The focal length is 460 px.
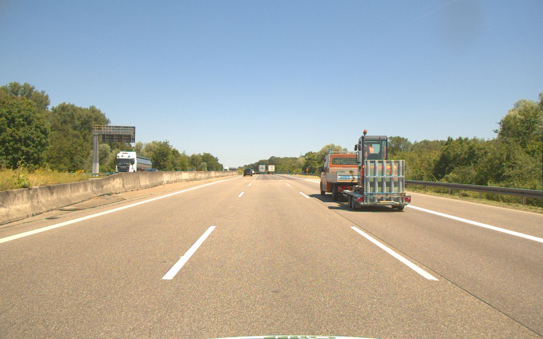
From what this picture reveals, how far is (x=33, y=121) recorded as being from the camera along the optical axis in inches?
2366

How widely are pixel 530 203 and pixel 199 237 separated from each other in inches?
705

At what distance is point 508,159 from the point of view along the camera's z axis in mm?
28731

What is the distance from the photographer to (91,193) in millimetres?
21661

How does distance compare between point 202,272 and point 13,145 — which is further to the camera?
point 13,145

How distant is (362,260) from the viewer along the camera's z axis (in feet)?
25.4

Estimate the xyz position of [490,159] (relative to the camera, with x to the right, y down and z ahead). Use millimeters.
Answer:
(13924, -441, 29676)

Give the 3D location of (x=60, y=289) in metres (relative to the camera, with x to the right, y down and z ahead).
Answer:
(-2.66, 1.45, 5.64)

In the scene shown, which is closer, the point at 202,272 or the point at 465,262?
the point at 202,272

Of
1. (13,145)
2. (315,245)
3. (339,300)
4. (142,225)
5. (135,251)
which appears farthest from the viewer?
(13,145)

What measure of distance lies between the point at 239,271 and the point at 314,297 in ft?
5.37

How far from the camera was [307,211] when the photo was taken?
1632cm

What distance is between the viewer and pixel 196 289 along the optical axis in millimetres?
5741

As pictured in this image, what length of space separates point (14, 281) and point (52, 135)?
66.3 m

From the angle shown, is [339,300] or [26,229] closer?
[339,300]

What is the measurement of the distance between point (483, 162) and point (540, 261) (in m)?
23.8

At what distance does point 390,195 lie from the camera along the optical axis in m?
15.8

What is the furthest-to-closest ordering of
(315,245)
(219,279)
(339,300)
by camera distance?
(315,245) → (219,279) → (339,300)

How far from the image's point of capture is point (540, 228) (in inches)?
477

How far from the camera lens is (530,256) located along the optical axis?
8.27 m

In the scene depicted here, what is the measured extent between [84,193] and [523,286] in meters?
18.8

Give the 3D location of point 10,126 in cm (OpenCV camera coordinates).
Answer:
(-3466, -501, 5964)

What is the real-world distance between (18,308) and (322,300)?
3337 millimetres
